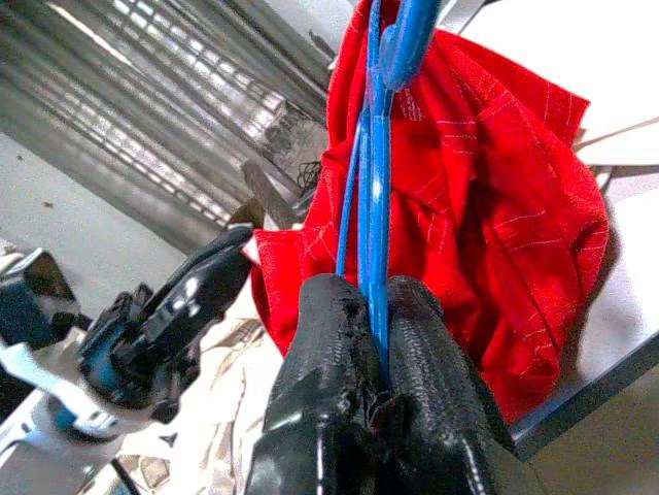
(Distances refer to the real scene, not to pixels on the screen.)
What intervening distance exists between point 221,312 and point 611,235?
9.39 inches

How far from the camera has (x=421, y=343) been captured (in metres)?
0.068

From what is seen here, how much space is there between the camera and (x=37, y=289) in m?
0.215

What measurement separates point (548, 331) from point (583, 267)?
0.144ft

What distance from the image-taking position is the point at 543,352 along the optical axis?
0.685 ft

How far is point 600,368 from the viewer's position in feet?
0.690

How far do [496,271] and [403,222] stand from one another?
5.5cm

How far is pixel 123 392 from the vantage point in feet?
0.774

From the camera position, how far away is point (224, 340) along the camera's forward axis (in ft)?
1.792

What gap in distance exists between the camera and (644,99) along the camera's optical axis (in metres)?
0.292

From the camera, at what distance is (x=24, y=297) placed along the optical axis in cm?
20.7

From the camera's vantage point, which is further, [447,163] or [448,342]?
[447,163]

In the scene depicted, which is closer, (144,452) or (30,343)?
(30,343)

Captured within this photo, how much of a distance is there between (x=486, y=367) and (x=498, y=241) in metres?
0.065

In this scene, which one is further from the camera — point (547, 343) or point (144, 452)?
point (144, 452)

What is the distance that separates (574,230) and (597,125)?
15.1 cm

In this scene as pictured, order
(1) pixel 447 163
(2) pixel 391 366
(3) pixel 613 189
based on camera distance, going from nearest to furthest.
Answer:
(2) pixel 391 366, (1) pixel 447 163, (3) pixel 613 189

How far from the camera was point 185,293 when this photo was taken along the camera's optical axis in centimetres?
23.2

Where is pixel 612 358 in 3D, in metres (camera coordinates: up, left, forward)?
(-0.057, -0.143, 0.208)

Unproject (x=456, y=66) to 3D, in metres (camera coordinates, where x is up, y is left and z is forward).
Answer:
(0.095, -0.067, 0.219)

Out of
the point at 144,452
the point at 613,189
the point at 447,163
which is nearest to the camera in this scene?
the point at 447,163

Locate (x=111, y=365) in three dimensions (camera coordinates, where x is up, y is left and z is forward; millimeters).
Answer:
(-68, 125, 232)

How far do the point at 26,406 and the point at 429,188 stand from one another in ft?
0.856
